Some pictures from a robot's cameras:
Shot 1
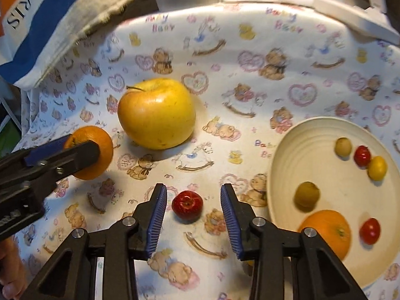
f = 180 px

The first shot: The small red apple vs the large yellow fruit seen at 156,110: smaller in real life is the small red apple.
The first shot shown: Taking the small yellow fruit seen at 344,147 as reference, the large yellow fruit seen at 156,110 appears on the left side in the photo.
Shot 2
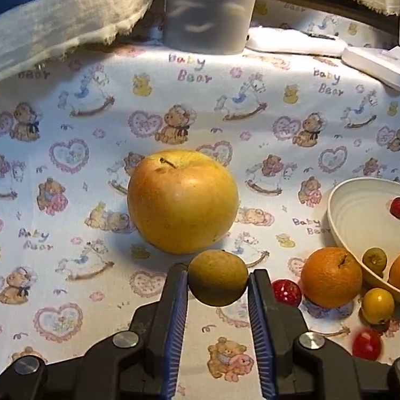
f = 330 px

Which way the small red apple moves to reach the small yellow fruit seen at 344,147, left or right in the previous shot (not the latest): right.
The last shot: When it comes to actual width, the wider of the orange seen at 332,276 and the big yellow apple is the big yellow apple.
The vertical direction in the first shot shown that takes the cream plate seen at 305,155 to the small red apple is down.
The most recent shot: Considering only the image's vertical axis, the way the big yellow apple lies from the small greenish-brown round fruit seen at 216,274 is up.
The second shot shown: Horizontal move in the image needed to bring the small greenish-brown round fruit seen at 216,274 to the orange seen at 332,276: right.
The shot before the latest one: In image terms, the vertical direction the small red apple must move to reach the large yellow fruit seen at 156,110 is up.
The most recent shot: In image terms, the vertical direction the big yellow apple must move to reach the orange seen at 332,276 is down.
